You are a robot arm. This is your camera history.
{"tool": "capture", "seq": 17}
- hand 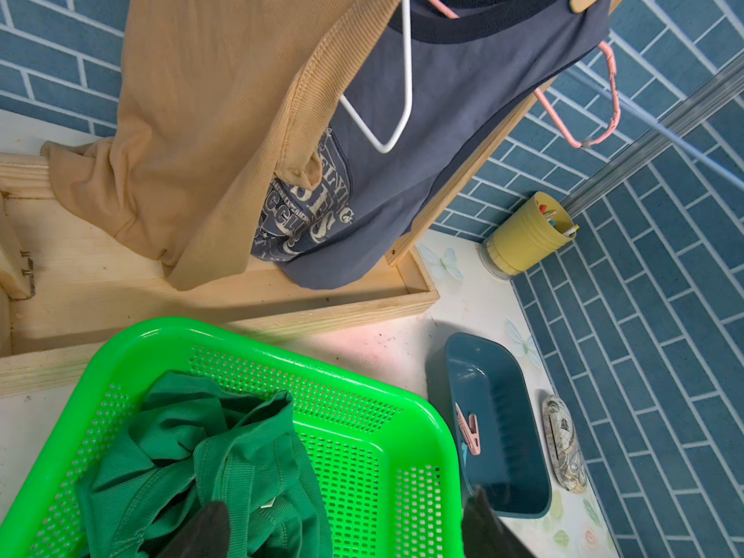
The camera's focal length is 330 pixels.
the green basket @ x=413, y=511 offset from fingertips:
Right: 0.081 m, then down: 0.271 m, then forward: 0.184 m
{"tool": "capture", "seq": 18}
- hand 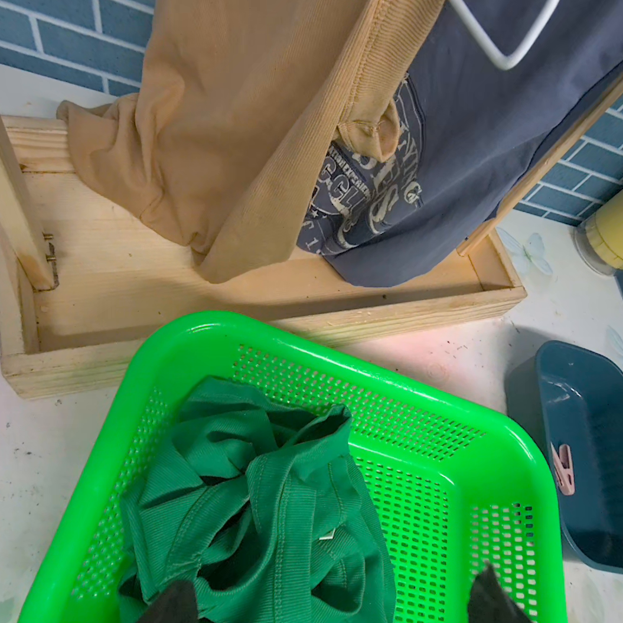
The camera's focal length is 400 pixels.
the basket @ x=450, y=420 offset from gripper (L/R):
Right: 0.112 m
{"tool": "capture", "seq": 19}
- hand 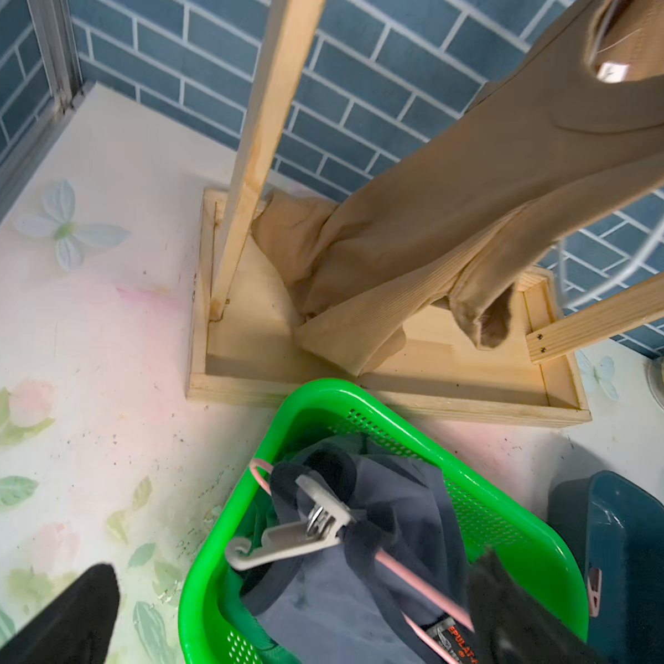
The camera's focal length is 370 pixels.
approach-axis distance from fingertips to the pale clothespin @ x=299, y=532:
0.074 m
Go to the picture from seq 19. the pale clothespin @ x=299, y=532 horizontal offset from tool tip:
Right: 0.005 m
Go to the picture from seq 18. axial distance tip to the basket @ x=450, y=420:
0.241 m
